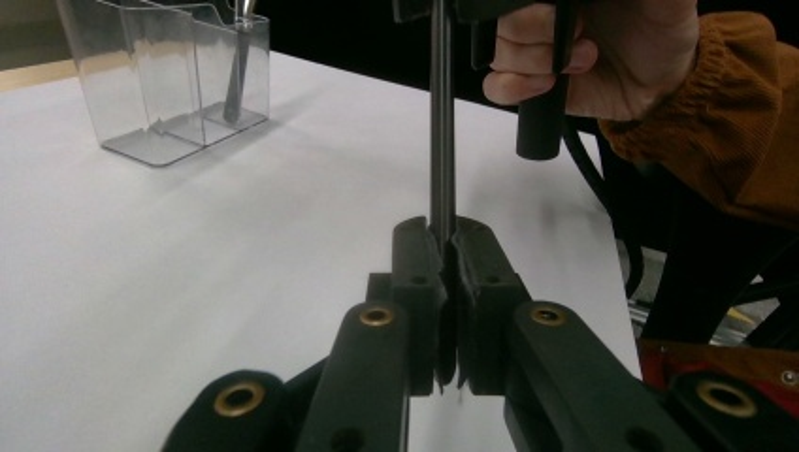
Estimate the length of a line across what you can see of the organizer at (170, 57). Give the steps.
Physical span ≈ 13.0 cm
Edges: (81, 82), (268, 82)
Span in pixels = 268 − 81 = 187 px
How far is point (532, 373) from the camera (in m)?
0.062
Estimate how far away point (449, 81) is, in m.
0.097
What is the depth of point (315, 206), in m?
0.273
